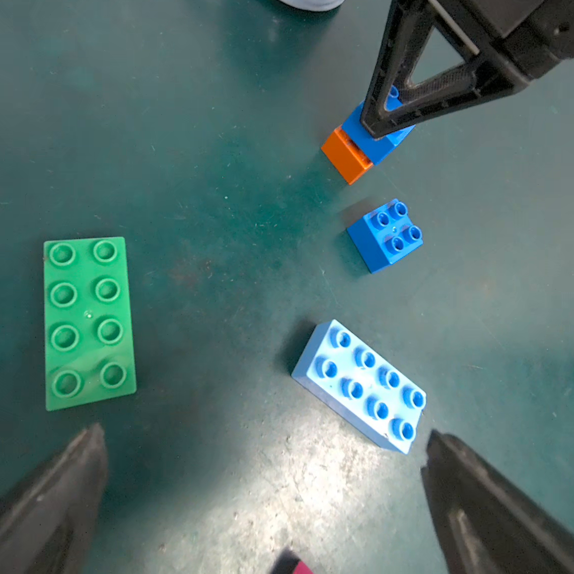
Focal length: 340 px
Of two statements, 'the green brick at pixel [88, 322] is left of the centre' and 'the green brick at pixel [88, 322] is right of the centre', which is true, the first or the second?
the first
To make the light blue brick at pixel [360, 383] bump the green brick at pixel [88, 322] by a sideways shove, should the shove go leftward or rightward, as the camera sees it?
leftward
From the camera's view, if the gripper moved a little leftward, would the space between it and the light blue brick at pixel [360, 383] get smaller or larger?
larger
